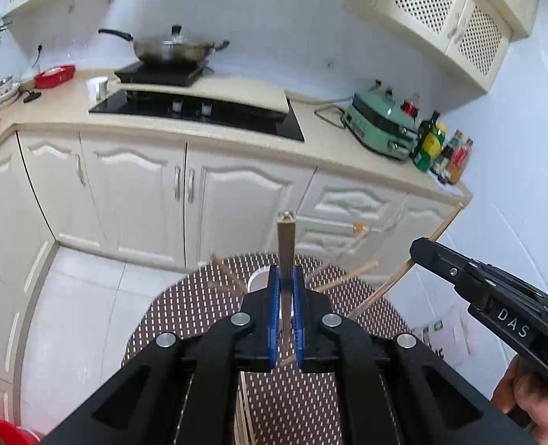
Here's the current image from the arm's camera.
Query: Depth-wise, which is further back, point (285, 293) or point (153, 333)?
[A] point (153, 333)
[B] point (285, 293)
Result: [A]
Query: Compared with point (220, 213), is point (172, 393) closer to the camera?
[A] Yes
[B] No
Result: [A]
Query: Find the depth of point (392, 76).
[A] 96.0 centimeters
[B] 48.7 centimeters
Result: [A]
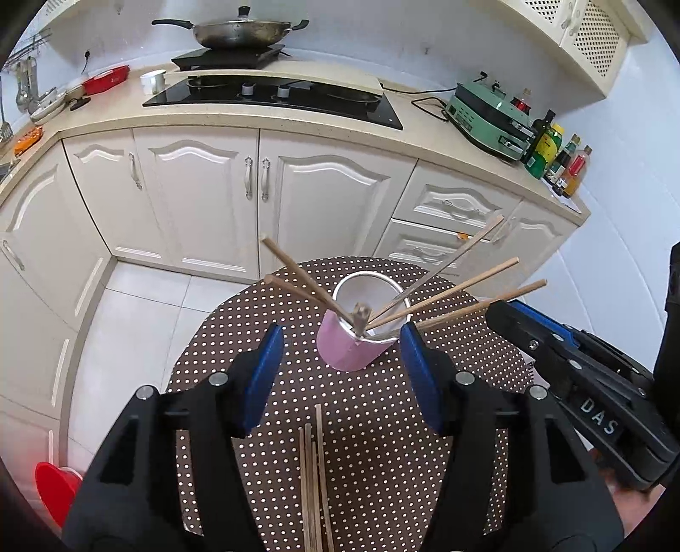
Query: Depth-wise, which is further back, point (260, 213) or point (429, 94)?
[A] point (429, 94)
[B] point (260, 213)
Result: [A]
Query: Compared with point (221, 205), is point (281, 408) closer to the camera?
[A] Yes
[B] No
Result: [A]
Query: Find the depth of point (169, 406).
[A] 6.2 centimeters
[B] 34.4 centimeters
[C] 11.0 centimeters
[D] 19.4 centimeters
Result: [A]
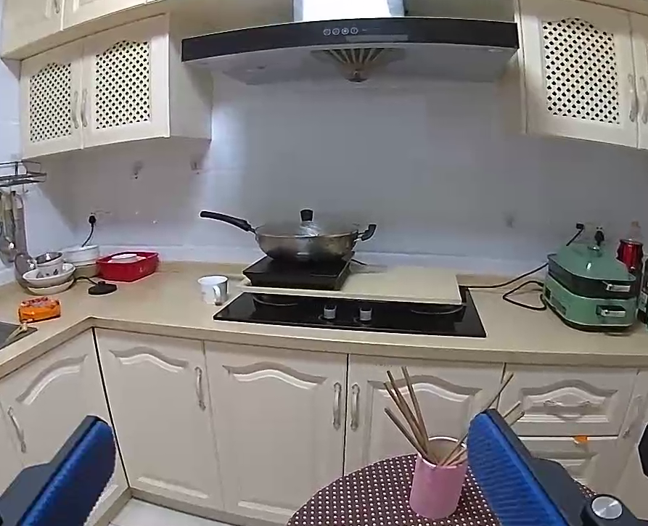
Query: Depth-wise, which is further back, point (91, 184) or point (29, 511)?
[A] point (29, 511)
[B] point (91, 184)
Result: [B]
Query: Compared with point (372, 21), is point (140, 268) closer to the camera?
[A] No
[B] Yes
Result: [A]
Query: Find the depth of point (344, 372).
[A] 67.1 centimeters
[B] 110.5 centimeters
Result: [B]
